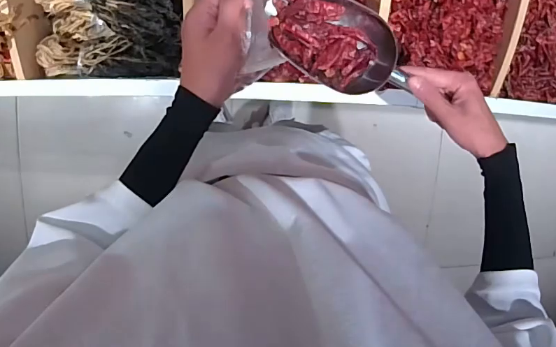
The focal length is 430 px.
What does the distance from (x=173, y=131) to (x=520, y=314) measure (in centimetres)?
41.4

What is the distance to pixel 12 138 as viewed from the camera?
4.665ft

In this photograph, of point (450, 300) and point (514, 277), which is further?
point (514, 277)

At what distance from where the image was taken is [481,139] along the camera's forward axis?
41.3 cm

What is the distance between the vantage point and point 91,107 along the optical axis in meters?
1.581

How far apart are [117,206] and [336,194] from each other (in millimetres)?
216

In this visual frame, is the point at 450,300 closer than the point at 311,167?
Yes

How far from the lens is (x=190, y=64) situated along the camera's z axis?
38.6 centimetres

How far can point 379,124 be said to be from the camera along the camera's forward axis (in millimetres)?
1587

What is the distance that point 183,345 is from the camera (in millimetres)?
230

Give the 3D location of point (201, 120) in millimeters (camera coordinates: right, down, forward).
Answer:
(-74, -51, 412)

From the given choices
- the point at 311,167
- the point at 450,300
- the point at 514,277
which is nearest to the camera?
the point at 450,300

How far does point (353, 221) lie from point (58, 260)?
27.5 centimetres

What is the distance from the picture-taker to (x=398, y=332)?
27.3 cm

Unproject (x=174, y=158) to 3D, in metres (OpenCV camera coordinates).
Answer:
(-0.100, -0.014, 0.409)

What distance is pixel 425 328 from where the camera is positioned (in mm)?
304

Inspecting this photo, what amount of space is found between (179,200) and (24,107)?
4.405ft

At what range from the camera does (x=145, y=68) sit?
2.134 feet

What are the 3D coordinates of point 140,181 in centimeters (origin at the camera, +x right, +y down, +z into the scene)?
(-13.1, 0.8, 40.0)

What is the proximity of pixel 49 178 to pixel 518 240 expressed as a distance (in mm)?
1649

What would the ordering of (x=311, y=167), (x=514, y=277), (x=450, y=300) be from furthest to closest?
(x=311, y=167) > (x=514, y=277) > (x=450, y=300)

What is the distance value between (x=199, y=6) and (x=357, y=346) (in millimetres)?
321
